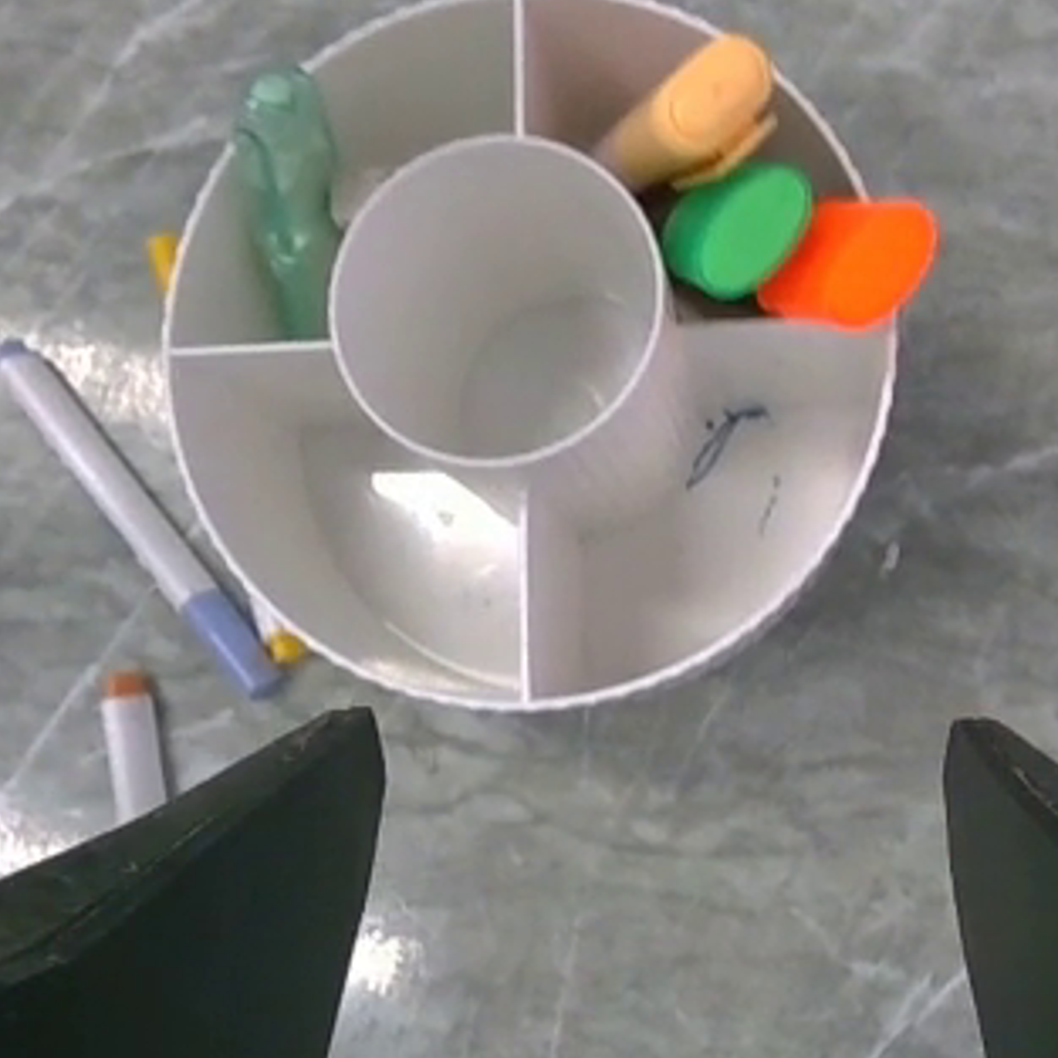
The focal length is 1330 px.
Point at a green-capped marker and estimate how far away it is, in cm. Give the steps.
Pixel: (738, 228)
Edge pixels: (693, 287), (775, 163)
Size in the image = √((775 - 693)² + (287 - 163)²) = 149 px
Actual size ≈ 2.6 cm
Distance from the camera = focal length × actual size / size in the image = 1330 × 2.6 / 149 = 23.2 cm
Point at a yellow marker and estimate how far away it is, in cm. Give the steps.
Pixel: (684, 109)
Edge pixels: (659, 81), (731, 158)
Size in the image = √((731 - 659)² + (158 - 81)²) = 105 px
Actual size ≈ 1.8 cm
Distance from the camera = focal length × actual size / size in the image = 1330 × 1.8 / 105 = 22.8 cm
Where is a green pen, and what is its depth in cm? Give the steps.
Pixel: (289, 184)
Edge pixels: (246, 206), (327, 203)
Size in the image = √((327 - 246)² + (206 - 203)²) = 81 px
Actual size ≈ 1.8 cm
Distance from the camera = focal length × actual size / size in the image = 1330 × 1.8 / 81 = 29.6 cm
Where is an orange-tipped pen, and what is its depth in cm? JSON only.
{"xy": [130, 741], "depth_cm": 35.3}
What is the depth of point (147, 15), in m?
0.381
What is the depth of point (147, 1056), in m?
0.089
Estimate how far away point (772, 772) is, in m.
0.349
